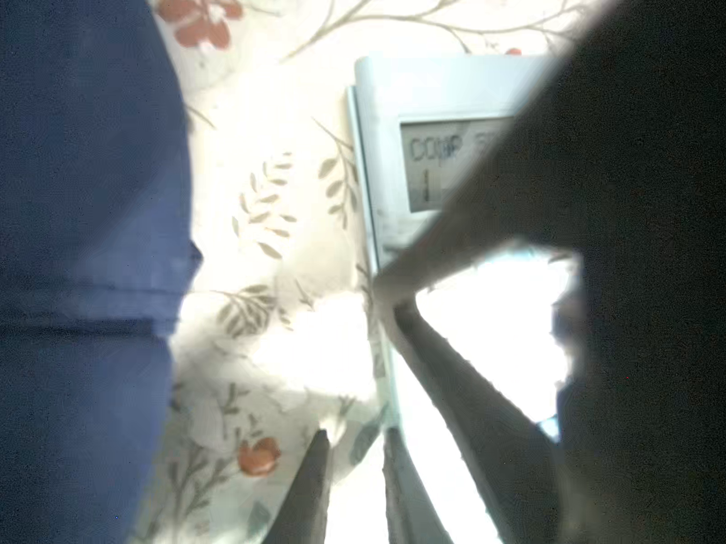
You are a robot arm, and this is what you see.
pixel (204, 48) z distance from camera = 79 mm.
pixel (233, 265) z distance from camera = 85 mm.
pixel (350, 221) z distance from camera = 96 mm.
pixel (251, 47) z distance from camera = 83 mm.
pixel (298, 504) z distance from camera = 65 mm.
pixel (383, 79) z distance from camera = 81 mm.
